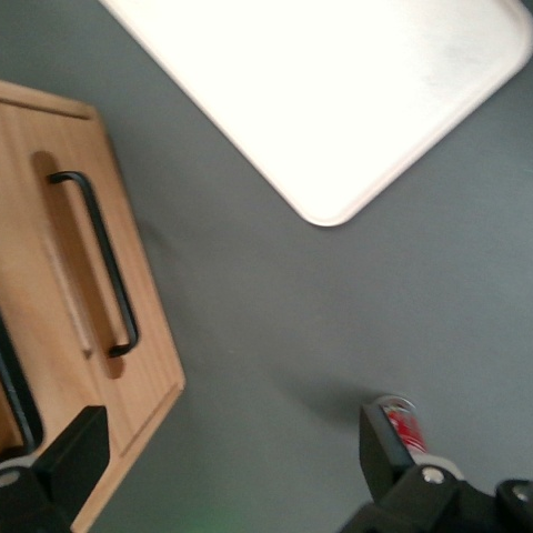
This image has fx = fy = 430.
Along the camera's viewing axis, the black handle near (119,350) is 38.6 cm out.
The left/right gap between the gripper fingers and the black handle near (119,350) measures 11.5 cm to the left.
